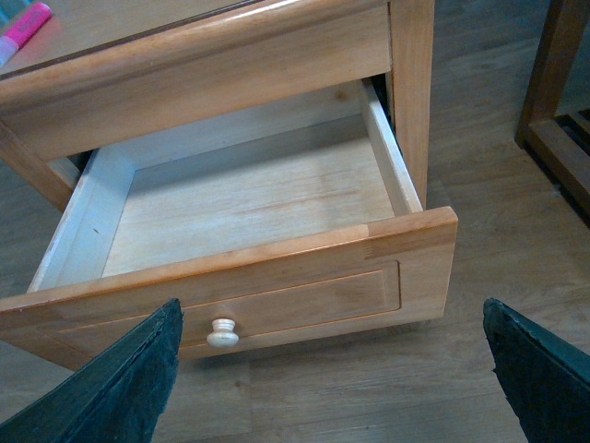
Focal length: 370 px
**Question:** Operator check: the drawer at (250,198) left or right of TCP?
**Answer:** Left, I think.

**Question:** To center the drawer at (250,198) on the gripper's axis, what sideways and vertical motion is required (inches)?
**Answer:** It's 2.5 in left and 4.7 in down.

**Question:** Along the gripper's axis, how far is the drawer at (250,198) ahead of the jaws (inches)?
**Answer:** Looks like 12.4 in.

